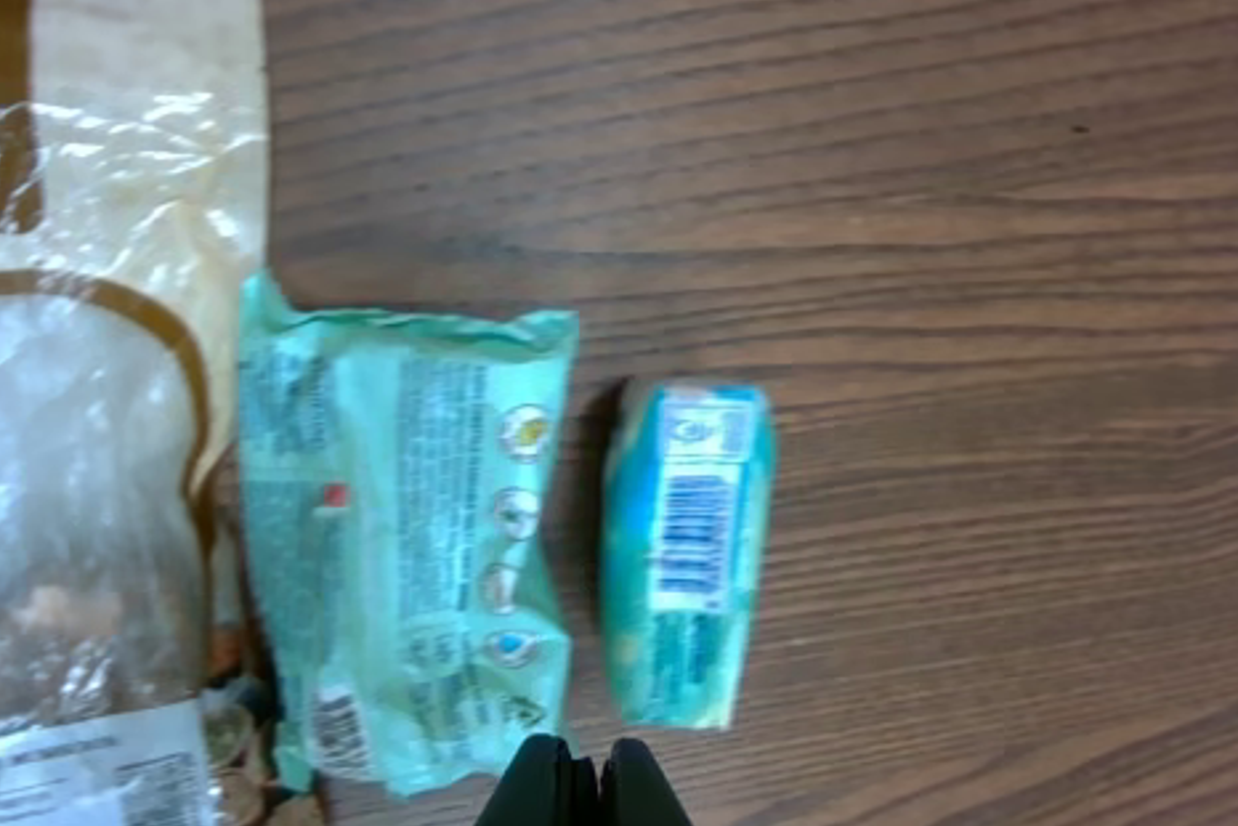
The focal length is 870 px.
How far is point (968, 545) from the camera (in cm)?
24.6
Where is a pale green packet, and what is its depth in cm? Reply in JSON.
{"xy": [399, 405], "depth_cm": 18.0}
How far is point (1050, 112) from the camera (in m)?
0.23
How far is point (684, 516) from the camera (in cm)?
17.6
